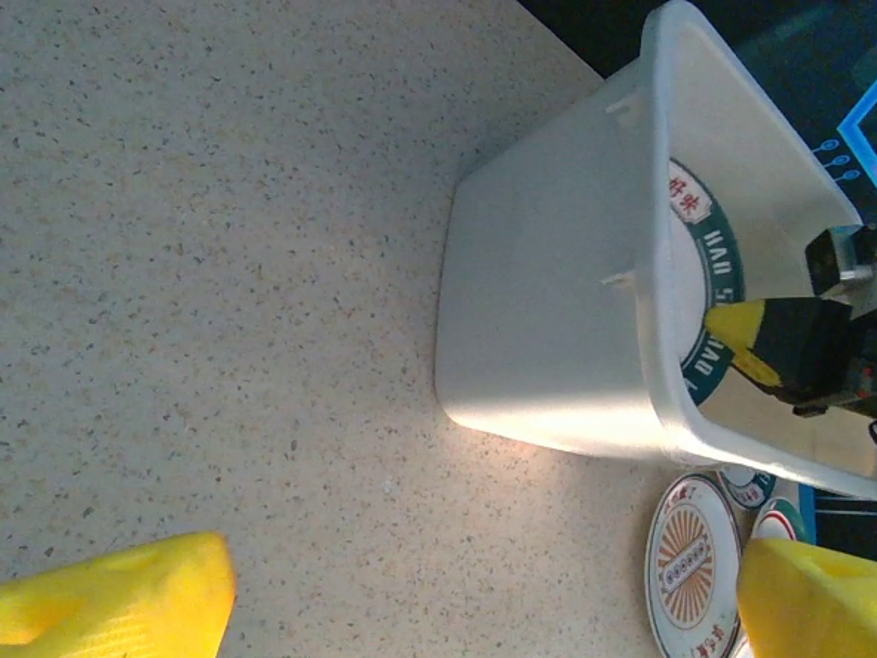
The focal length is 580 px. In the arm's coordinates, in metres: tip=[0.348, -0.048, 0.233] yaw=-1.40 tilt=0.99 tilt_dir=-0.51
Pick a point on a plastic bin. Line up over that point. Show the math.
Plastic bin: at (569, 285)
Going straight down, the gripper lands at: (135, 519)
Gap right in the image ≈ 0.146 m
Gap up in the image ≈ 0.111 m
Image right, in the arm's axes = (cos(yaw), sin(yaw)) = (cos(-1.40), sin(-1.40)) = (0.170, -0.985)
Image up, in the arm's axes = (-sin(yaw), cos(yaw)) = (0.985, 0.170)
Move = gap right × image right + gap up × image up = 0.146 × (0.170, -0.985) + 0.111 × (0.985, 0.170) = (0.134, -0.125) m
New position = tip + move = (0.348, -0.048) + (0.134, -0.125) = (0.482, -0.173) m
Length of the move = √(0.134² + (-0.125)²) = 0.183 m
Lined up already (within 0.02 m)? 0.183 ≥ 0.02, so no
